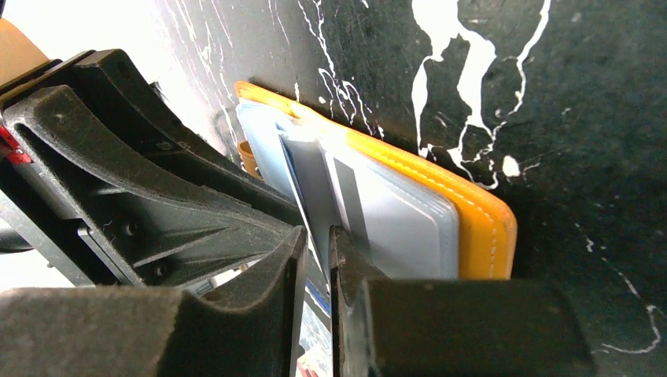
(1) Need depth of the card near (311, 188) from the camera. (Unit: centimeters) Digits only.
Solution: 14.3
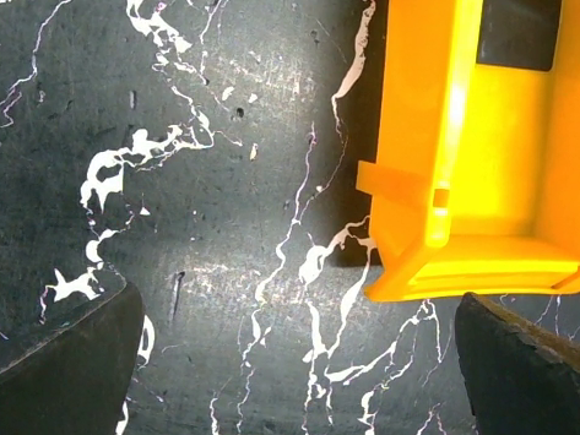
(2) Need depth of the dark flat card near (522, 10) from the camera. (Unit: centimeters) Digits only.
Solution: 27.0
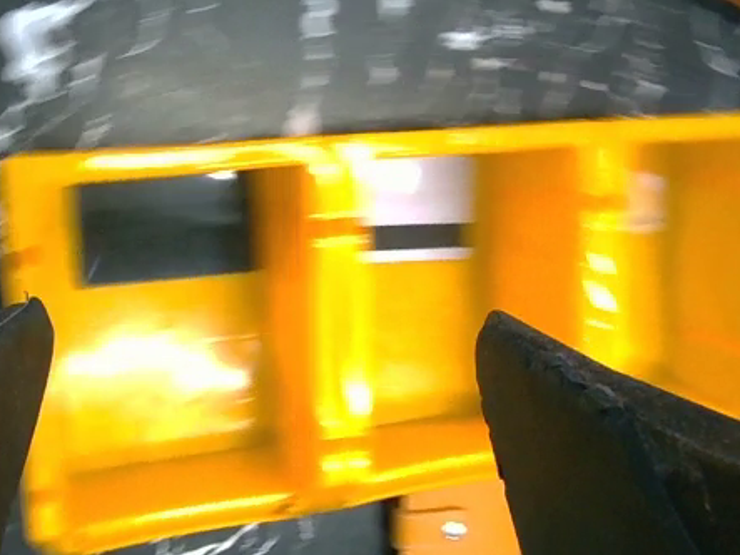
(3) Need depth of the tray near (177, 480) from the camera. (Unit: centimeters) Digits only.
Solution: 32.7
